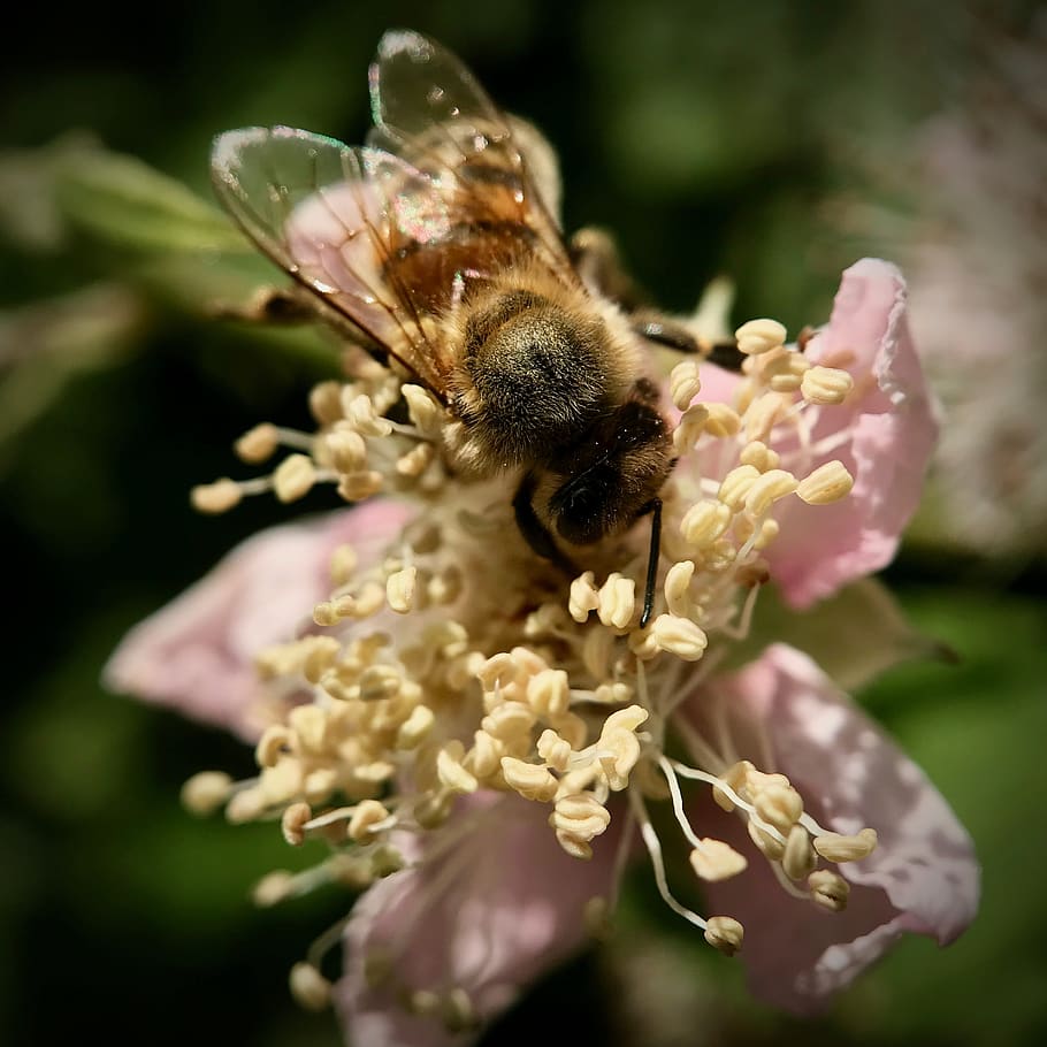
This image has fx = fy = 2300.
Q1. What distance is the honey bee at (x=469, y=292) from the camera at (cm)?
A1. 5.0

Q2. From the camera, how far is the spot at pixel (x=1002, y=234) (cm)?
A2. 6.6

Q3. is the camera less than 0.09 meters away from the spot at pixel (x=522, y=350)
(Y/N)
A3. Y

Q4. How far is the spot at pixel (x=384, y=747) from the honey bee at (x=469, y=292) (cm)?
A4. 1.1

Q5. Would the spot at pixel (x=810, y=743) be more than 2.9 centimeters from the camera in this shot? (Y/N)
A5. Y

